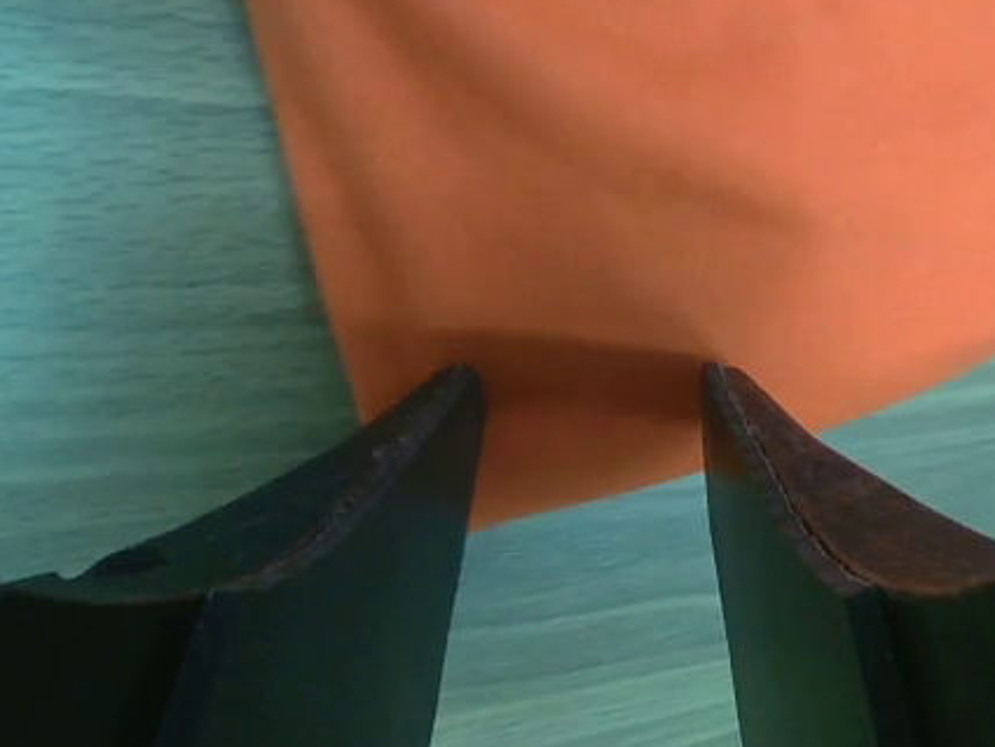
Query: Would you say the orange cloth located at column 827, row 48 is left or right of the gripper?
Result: Going by the photo, right.
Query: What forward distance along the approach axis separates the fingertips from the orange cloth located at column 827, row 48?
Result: That'd be 4.5 centimetres.
